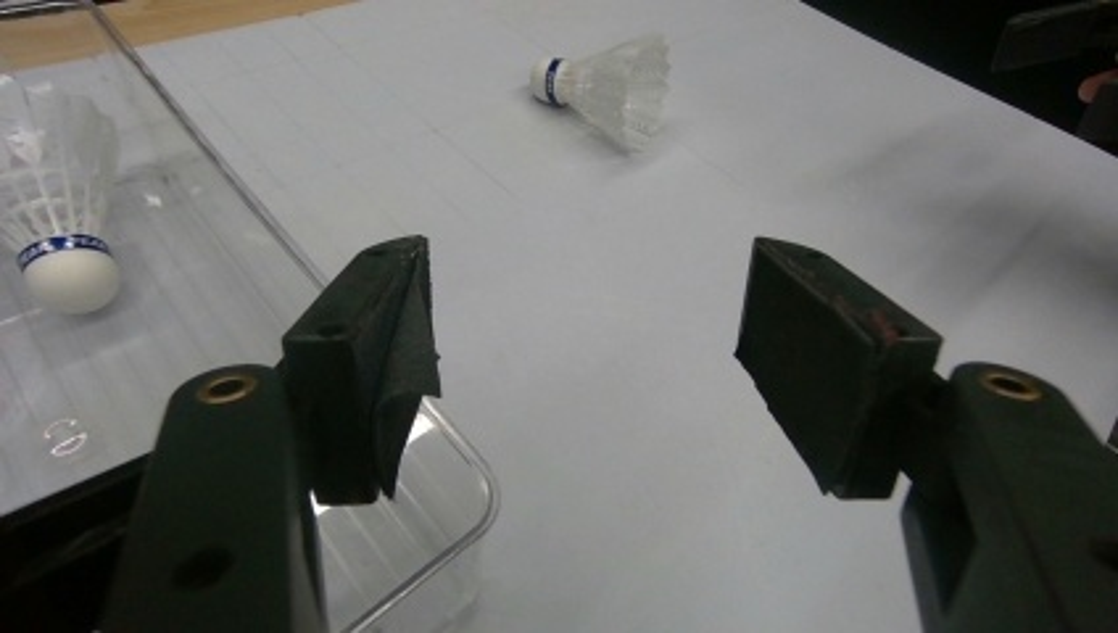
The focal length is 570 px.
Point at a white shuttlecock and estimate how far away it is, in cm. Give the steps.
Location: (59, 149)
Edge pixels: (59, 90), (59, 309)
Size in pixels = 309 − 90 = 219 px
Real size ≈ 8.2 cm
Distance from the camera = focal length × real size / size in pixels = 570 × 8.2 / 219 = 21.3 cm
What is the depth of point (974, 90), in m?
0.45
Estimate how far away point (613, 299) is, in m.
0.26
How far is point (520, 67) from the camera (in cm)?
37.6
